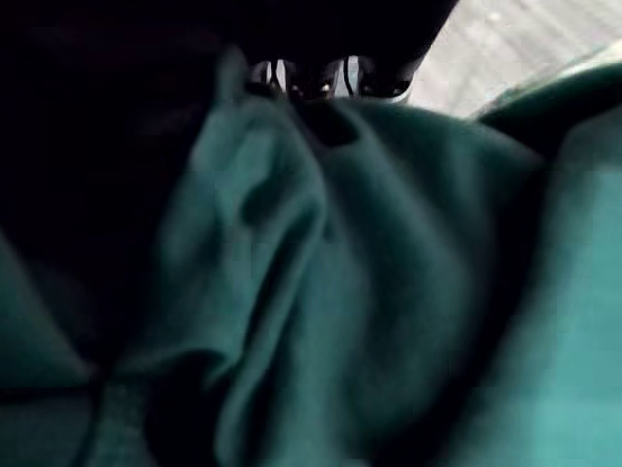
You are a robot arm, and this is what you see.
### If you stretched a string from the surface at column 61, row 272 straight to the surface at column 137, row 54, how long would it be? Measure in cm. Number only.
4.6

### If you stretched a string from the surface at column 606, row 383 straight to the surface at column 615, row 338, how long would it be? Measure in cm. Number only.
1.0

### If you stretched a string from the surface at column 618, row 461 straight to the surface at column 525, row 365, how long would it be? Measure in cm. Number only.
2.6

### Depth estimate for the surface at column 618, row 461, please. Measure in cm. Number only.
6.9

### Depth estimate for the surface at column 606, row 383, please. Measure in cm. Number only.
7.3

